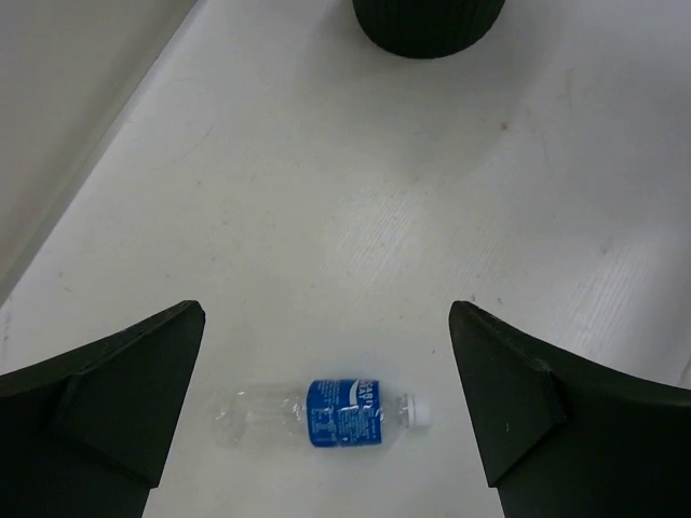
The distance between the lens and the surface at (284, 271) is 48 centimeters.
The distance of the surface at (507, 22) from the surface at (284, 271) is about 40 centimeters.
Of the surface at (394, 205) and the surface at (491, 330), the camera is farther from the surface at (394, 205).
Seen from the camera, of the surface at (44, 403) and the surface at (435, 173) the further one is the surface at (435, 173).
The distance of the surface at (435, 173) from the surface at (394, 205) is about 6 centimeters.
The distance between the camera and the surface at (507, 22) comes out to 50 centimeters.
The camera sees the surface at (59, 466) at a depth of 7 centimeters.
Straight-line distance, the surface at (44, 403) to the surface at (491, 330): 10 centimeters.
